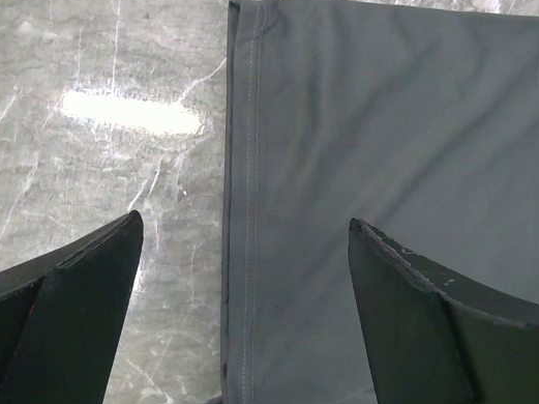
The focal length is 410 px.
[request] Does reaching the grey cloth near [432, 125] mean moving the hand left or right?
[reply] right
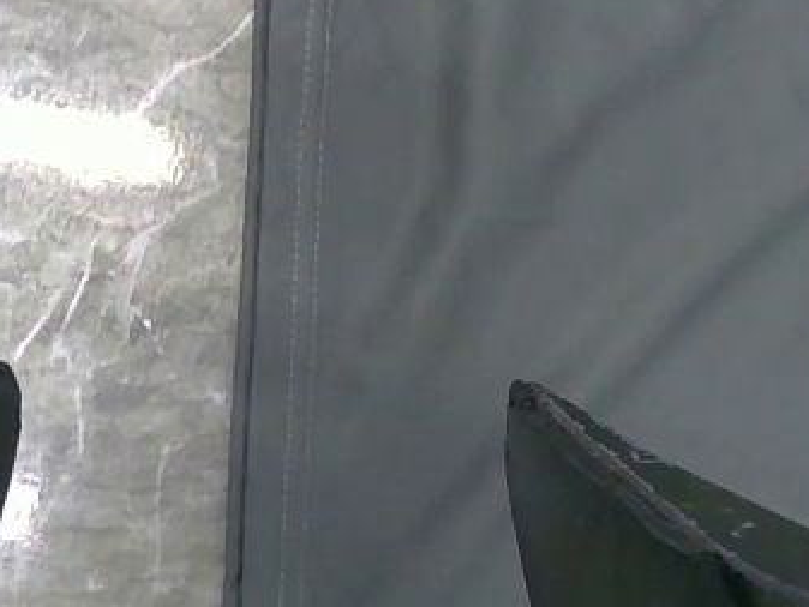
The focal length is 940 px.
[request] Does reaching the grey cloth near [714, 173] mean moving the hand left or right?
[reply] right
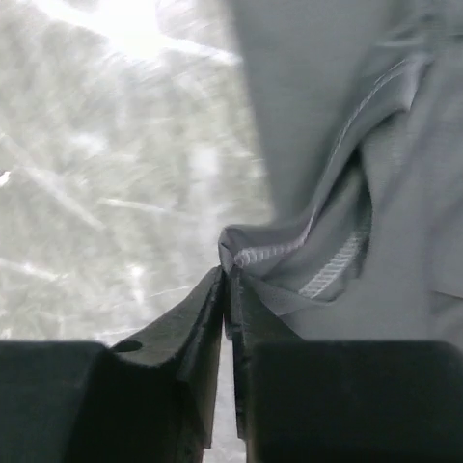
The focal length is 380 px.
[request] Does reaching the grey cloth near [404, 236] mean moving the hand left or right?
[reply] right
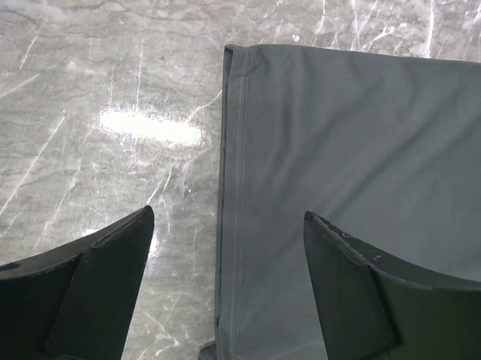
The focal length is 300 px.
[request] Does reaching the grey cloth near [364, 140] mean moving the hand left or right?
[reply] right
